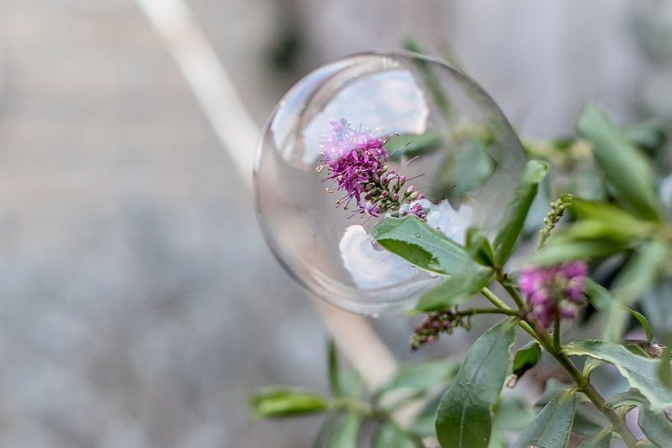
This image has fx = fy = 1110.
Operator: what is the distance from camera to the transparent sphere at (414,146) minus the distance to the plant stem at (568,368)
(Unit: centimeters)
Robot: 6.1 cm.
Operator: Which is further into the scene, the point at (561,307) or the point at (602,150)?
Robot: The point at (602,150).
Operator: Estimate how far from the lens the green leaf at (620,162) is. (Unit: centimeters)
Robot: 41.8 cm.
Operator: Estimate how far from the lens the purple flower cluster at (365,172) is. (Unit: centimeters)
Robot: 40.2 cm.
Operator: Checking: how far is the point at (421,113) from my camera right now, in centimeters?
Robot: 47.3 cm.
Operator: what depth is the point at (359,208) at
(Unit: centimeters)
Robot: 41.3 cm.
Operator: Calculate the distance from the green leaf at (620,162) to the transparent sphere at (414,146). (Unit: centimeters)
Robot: 8.9 cm.
